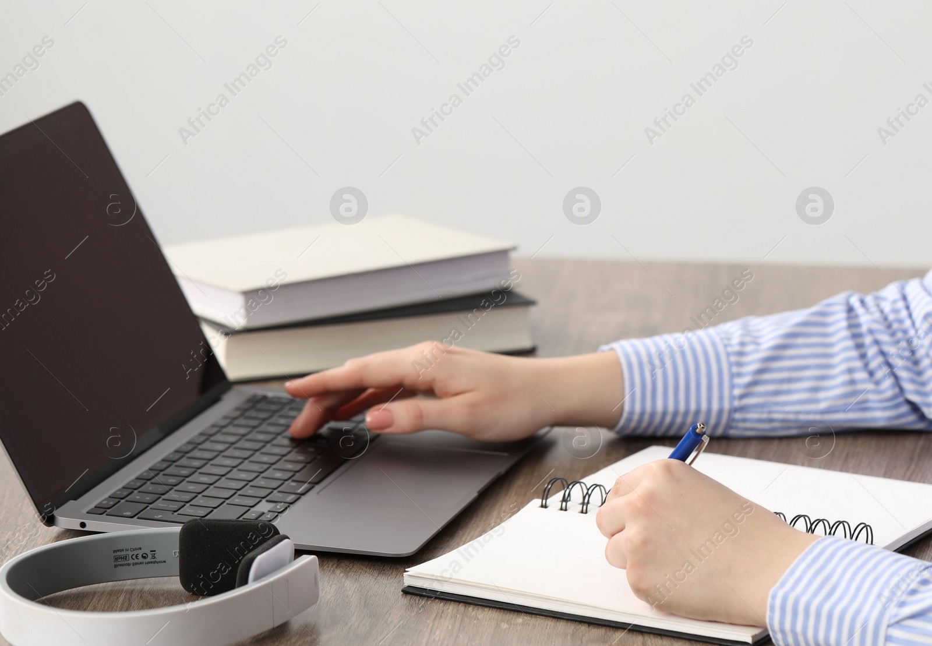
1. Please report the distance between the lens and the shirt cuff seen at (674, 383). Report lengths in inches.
The shirt cuff seen at (674, 383) sits about 30.9 inches away.
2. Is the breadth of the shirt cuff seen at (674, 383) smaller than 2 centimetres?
No
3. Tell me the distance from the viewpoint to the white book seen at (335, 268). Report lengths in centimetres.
I'd say 86.1 centimetres.
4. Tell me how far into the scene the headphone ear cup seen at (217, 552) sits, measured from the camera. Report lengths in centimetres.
About 58.3 centimetres.
